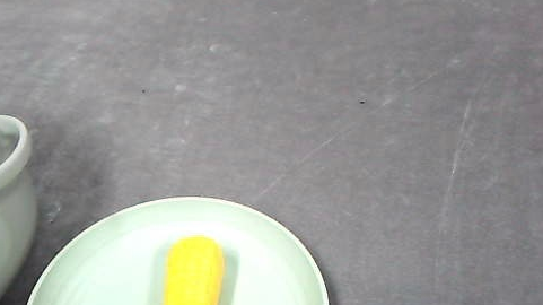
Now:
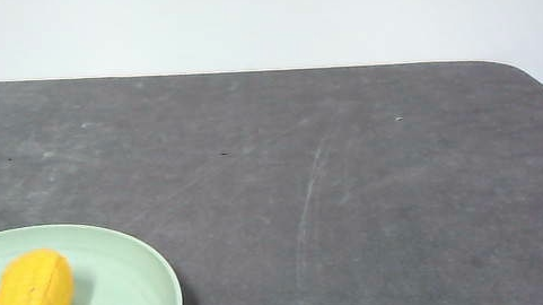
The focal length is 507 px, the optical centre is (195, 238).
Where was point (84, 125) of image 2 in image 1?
[212, 49]
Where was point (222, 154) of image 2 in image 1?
[361, 103]
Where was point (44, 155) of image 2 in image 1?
[177, 88]
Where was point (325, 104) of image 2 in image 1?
[481, 36]
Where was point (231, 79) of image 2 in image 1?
out of view
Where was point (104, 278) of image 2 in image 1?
[249, 257]
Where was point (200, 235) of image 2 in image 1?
[337, 212]
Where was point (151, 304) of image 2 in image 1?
[295, 294]
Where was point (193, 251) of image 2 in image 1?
[331, 231]
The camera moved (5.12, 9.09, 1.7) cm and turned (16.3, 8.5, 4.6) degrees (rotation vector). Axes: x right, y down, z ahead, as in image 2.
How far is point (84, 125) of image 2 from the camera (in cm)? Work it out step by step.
Same point in image 1: (212, 49)
Lens distortion: small
Corrected for the turn = (212, 49) rotated by (-16.3, -8.5, -4.6) degrees = (129, 203)
Parallax in y = 203 - 125 = 78 px
Pixels from centre = 203 - 238 = -35 px
Depth = (focal length * move down - pixels from centre * move ahead) / parallax = (507 * 9.09 - (-35) * 1.7) / 78 = (4608.63 - (-59.5)) / 78 = 4668.13 / 78 = 59.8 cm
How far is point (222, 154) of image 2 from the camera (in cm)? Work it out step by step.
Same point in image 1: (361, 103)
Lens distortion: small
Corrected for the turn = (361, 103) rotated by (-16.3, -8.5, -4.6) degrees = (271, 243)
Parallax in y = 243 - 154 = 89 px
Pixels from centre = 243 - 238 = 5 px
Depth = (focal length * move down - pixels from centre * move ahead) / parallax = (507 * 9.09 - 5 * 1.7) / 89 = (4608.63 - 8.5) / 89 = 4600.13 / 89 = 51.7 cm
